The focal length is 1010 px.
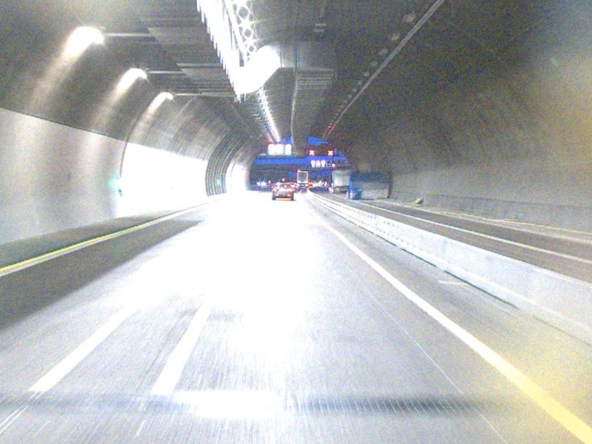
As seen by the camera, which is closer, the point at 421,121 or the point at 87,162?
the point at 87,162

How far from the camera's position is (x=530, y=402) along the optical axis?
25.0ft

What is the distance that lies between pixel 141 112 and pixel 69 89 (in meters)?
13.3

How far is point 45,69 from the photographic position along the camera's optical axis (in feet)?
80.1

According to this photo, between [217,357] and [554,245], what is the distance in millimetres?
19072

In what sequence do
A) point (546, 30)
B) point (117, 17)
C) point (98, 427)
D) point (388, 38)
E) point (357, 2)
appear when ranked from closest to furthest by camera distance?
point (98, 427) → point (117, 17) → point (546, 30) → point (357, 2) → point (388, 38)

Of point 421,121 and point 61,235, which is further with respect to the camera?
point 421,121

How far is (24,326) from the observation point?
10931 mm

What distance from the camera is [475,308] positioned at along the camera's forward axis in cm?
1294

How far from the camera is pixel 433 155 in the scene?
66471 millimetres

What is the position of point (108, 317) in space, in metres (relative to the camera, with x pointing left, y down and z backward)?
(2.20, 1.06, -11.88)

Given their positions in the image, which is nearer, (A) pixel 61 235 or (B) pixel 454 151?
(A) pixel 61 235

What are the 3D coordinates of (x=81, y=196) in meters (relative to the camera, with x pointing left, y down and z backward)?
(7.07, -0.78, -33.27)

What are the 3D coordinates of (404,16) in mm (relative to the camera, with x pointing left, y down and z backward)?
(-4185, -7551, -38740)

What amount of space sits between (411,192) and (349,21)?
3719 cm

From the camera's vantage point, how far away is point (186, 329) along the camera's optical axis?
35.5 feet

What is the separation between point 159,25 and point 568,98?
49.8ft

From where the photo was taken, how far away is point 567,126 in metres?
35.0

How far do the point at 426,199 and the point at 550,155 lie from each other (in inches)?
1263

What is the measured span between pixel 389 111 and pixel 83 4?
4721cm

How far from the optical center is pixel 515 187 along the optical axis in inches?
1728

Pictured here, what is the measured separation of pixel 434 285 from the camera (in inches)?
621

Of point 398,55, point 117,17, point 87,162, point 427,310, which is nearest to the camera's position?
point 427,310
